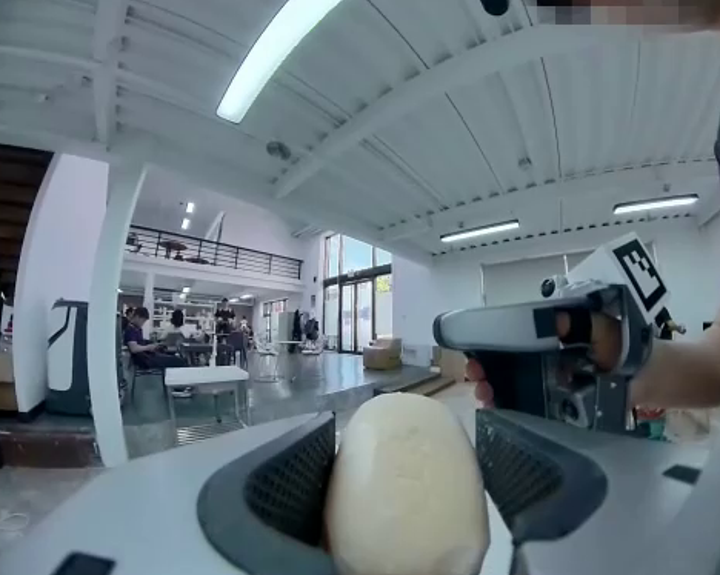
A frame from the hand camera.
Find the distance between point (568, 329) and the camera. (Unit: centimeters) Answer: 11.4 centimeters.
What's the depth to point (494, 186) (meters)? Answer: 2.367 meters.
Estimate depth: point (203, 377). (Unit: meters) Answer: 1.755 meters.
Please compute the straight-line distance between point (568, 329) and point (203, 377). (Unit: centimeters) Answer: 232.3 centimeters.
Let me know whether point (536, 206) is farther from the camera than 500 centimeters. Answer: No.
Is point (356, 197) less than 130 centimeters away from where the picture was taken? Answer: No.
